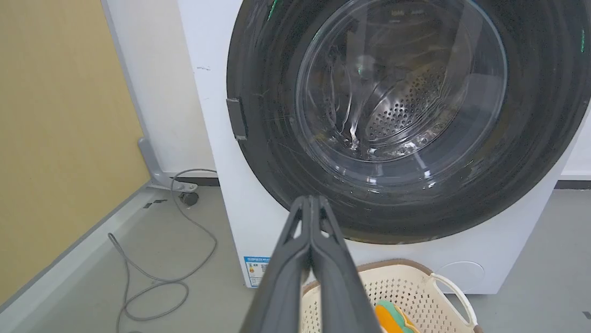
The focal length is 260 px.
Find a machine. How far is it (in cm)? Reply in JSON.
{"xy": [394, 106], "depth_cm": 44.7}
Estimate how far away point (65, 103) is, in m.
0.711
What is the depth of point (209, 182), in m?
1.156
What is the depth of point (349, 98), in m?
0.445
